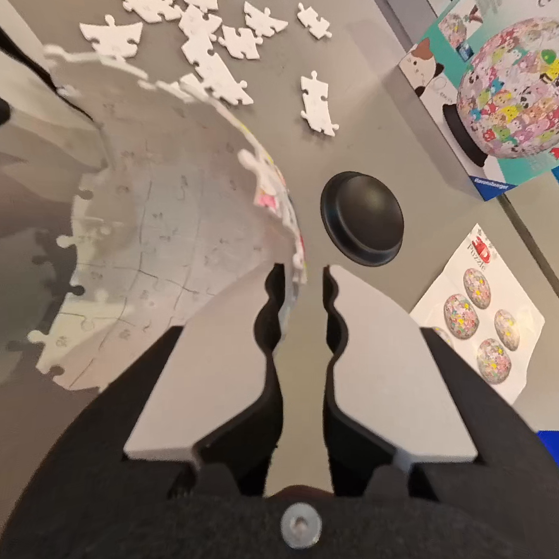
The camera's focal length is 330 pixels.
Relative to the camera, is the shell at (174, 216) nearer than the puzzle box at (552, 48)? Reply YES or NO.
YES
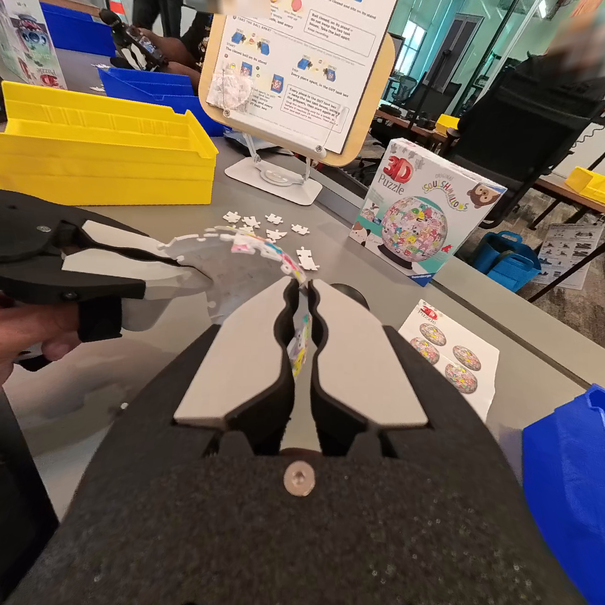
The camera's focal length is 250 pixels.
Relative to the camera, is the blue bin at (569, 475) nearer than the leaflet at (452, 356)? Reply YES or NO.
YES
